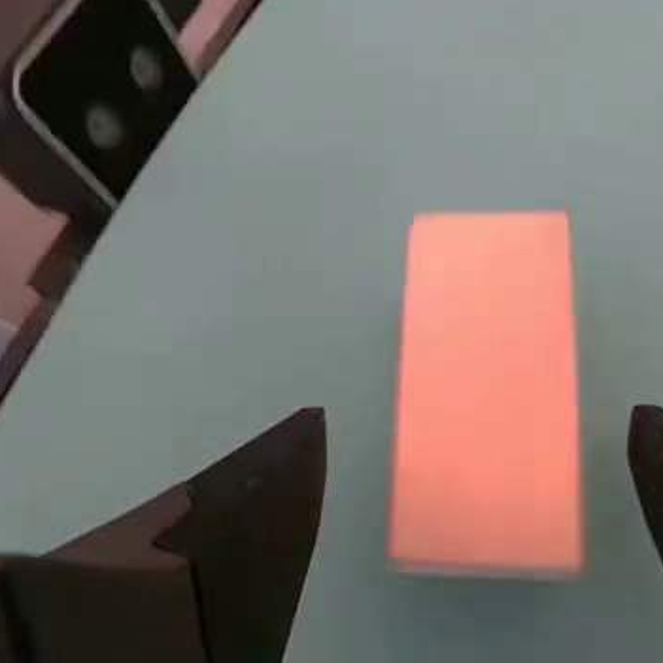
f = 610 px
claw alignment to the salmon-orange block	Right 0.002 m and up 0.009 m
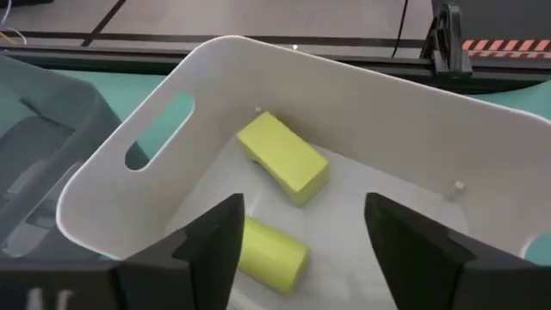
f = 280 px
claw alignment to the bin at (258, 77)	Left 0.022 m and up 0.040 m
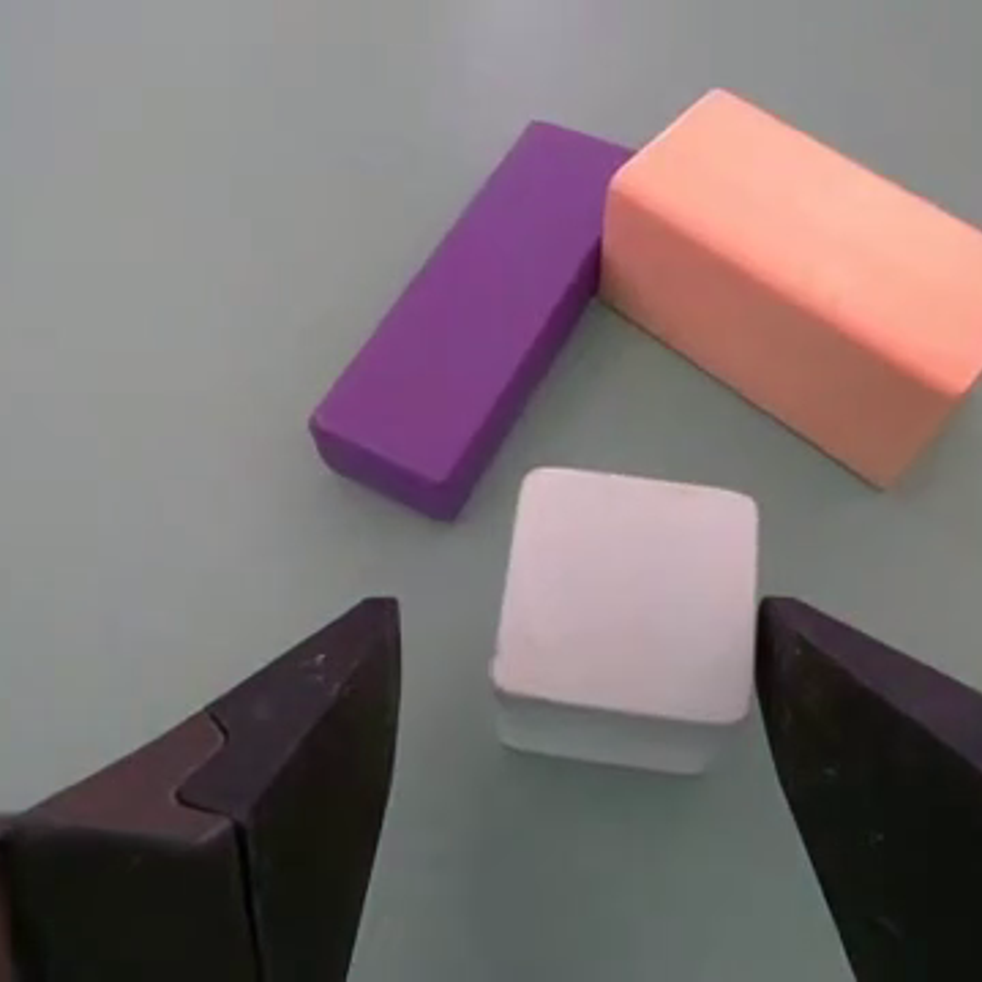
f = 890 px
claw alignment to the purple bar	Left 0.015 m and up 0.035 m
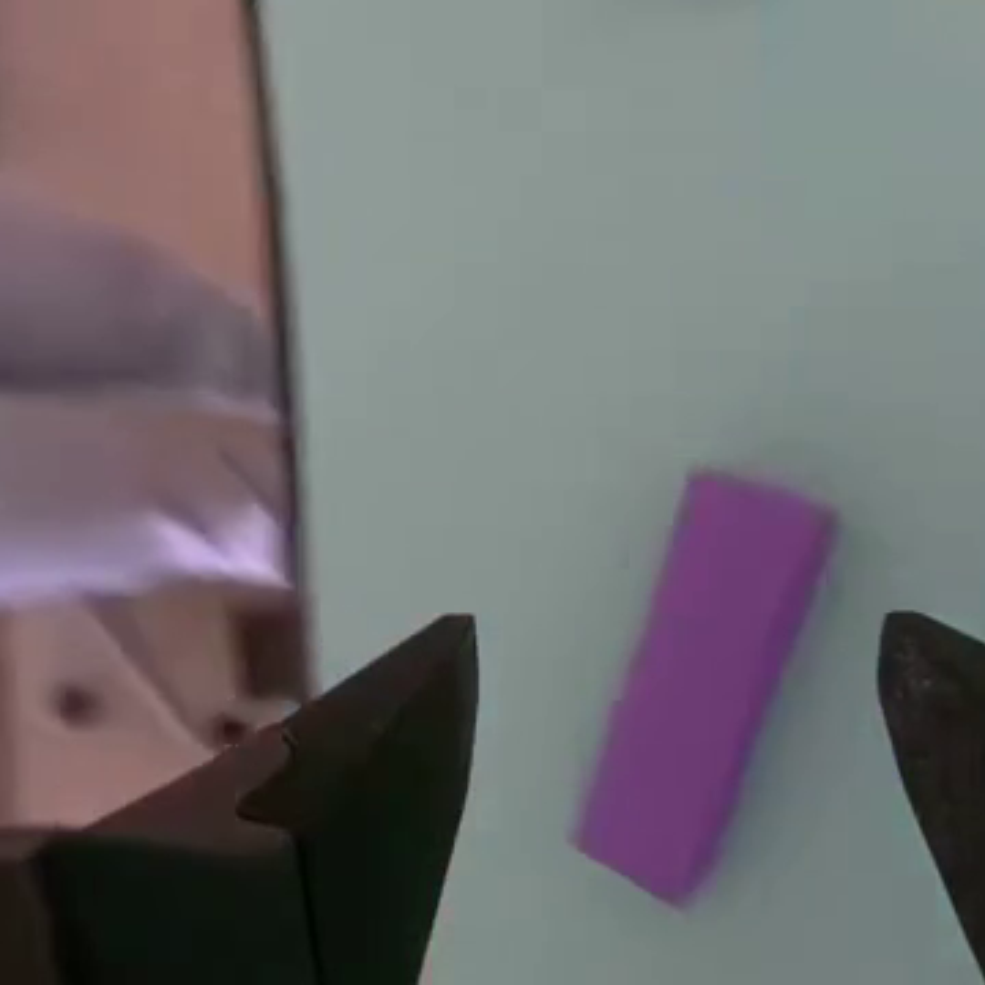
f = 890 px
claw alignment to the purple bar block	Right 0.012 m and down 0.031 m
